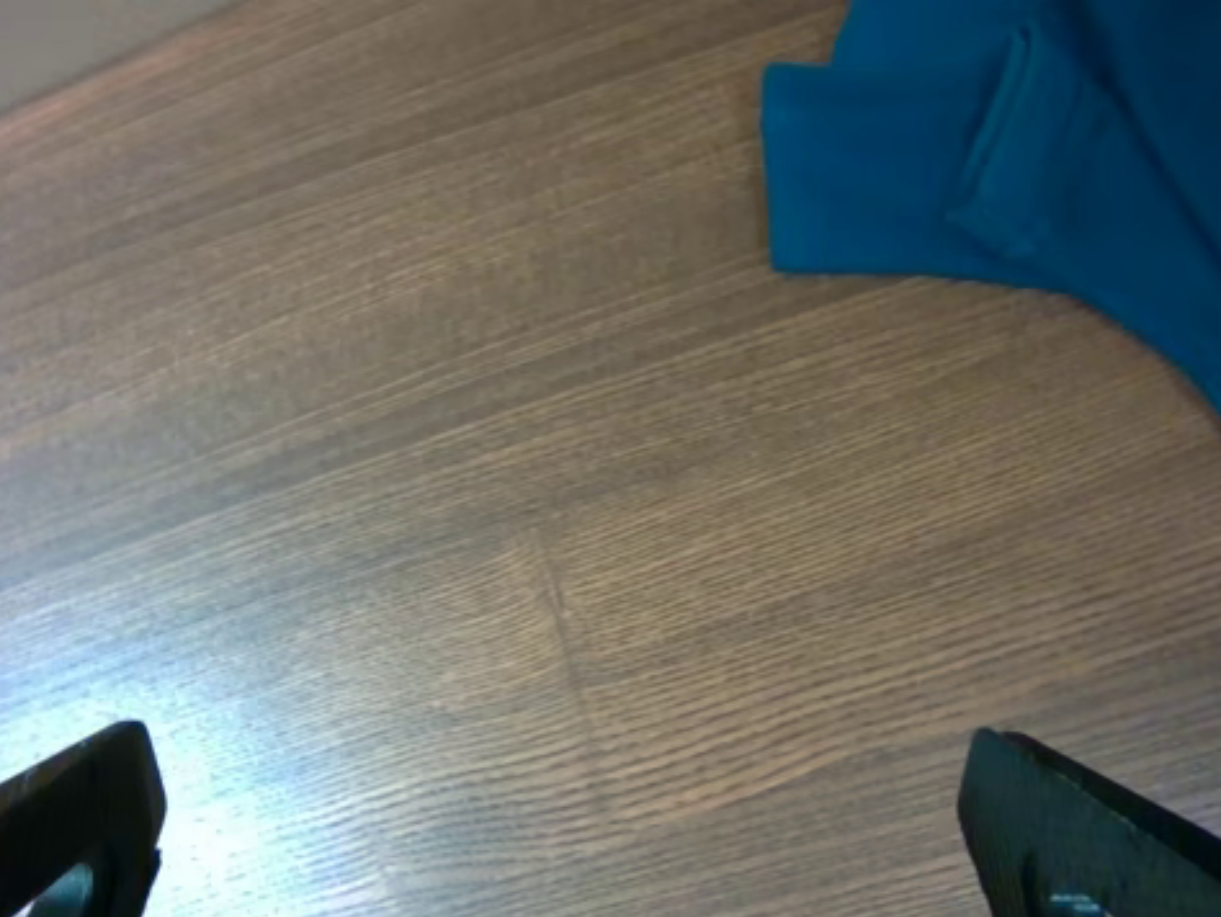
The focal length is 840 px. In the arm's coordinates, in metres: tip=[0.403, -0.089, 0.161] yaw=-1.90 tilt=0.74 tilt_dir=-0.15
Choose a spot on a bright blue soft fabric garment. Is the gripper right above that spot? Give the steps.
Bright blue soft fabric garment: pixel (1139, 155)
Where the gripper would land: (674, 738)
Gap right in the picture ≈ 0.158 m
Gap up in the picture ≈ 0.182 m
Picture right, in the arm's axes = (cos(yaw), sin(yaw)) = (cos(-1.90), sin(-1.90)) = (-0.323, -0.946)
Picture up, in the arm's axes = (-sin(yaw), cos(yaw)) = (0.946, -0.323)
Move = gap right × picture right + gap up × picture up = 0.158 × (-0.323, -0.946) + 0.182 × (0.946, -0.323) = (0.121, -0.208) m
Target = tip + move = (0.403, -0.089) + (0.121, -0.208) = (0.524, -0.297) m
Length of the move = √(0.121² + (-0.208)²) = 0.241 m
Lined up (within 0.02 m)? 0.241 ≥ 0.02, so no
